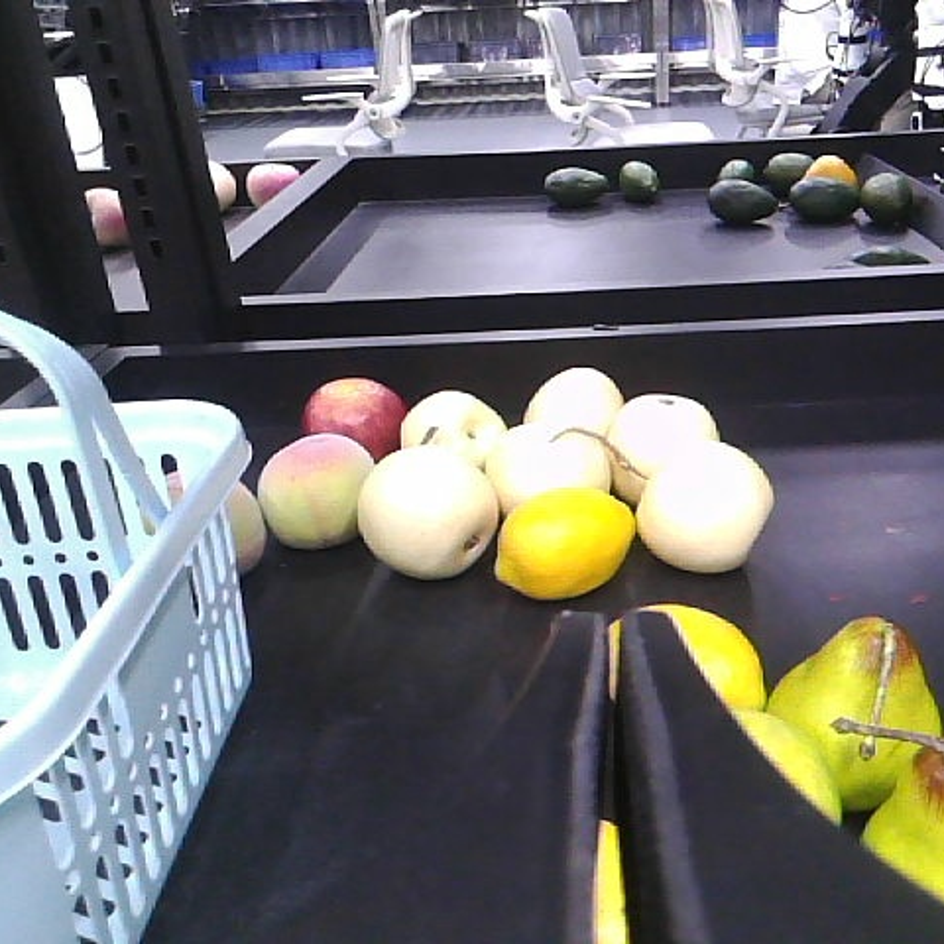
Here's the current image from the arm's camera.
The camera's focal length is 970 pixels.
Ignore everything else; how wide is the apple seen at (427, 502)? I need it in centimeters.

8.4 cm

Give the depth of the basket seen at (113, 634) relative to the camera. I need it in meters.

0.330 m

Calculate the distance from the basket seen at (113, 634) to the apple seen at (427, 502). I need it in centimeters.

26.4 cm

